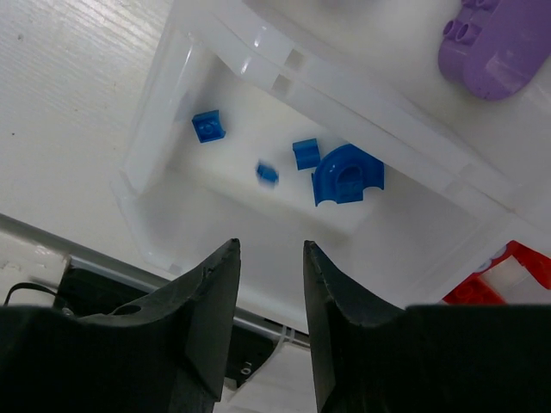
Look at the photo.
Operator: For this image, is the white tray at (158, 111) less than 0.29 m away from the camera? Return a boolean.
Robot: True
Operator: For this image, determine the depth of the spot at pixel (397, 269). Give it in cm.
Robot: 20.1 cm
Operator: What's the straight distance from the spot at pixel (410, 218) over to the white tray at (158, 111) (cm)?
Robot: 15.8 cm
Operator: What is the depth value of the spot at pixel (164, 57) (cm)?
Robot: 16.2 cm
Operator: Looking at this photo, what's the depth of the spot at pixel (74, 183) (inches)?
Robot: 9.4 in
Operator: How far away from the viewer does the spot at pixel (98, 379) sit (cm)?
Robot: 4.6 cm
